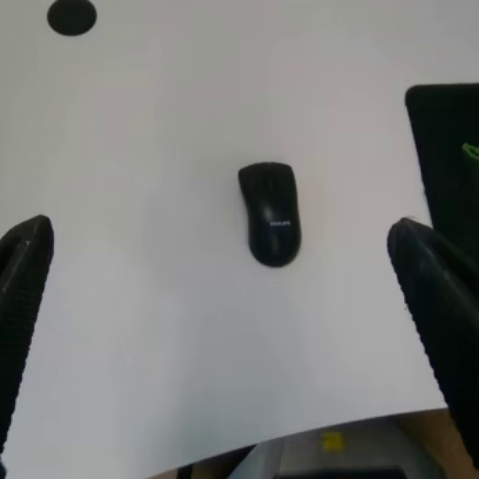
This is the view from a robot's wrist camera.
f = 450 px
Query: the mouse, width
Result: approximately 0.050 m
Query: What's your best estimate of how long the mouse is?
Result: approximately 0.110 m
